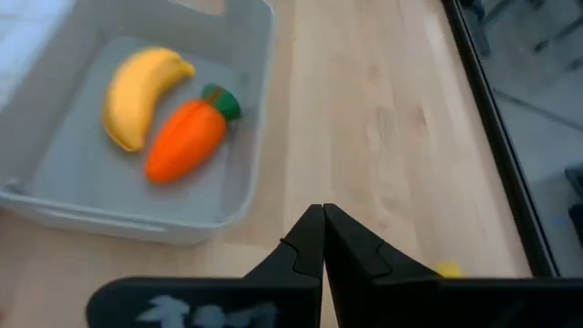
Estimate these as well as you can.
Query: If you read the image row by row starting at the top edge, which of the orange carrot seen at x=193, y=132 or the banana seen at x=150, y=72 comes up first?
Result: the banana
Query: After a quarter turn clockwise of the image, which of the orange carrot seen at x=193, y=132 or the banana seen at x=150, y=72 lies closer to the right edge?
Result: the banana
